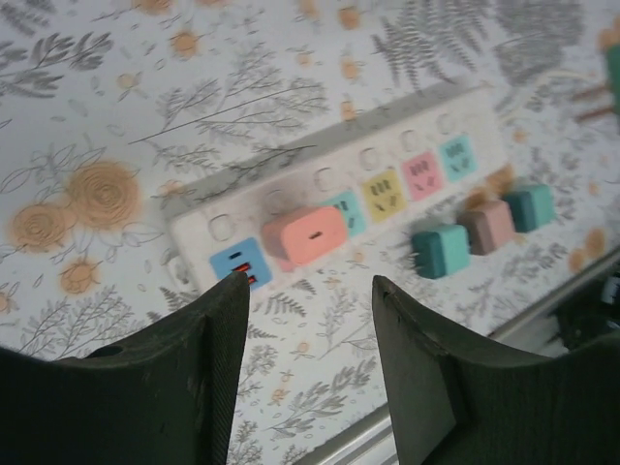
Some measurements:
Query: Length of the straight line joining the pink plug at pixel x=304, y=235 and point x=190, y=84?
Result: 14.0 cm
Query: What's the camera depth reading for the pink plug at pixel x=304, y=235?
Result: 23.1 cm
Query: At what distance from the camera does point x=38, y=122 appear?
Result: 23.5 cm
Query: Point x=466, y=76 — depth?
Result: 36.9 cm
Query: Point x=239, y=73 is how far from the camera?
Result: 28.2 cm
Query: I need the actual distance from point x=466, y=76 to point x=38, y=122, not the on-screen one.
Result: 36.1 cm
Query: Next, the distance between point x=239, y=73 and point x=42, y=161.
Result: 14.6 cm
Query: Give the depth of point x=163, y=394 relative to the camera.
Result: 6.7 cm
